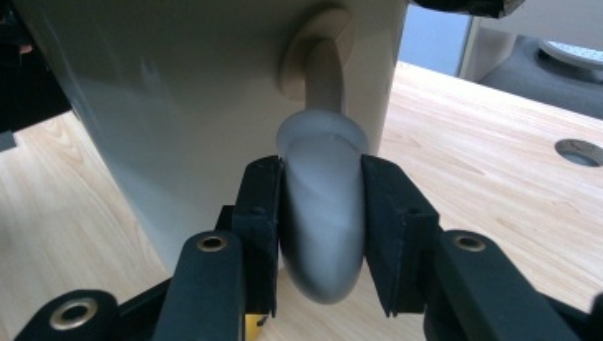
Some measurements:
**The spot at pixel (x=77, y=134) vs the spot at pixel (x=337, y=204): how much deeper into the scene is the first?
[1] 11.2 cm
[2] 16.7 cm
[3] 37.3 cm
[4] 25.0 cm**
3

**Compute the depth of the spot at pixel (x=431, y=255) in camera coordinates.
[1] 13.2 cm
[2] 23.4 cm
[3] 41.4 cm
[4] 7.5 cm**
4

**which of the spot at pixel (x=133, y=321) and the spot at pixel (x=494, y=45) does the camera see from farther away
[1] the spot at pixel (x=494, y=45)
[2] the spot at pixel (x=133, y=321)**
1

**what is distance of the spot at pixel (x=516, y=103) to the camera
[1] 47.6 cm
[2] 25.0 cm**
1

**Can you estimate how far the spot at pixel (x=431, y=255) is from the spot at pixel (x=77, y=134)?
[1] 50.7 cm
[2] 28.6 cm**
1

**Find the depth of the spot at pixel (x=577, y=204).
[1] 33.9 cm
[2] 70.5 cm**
1

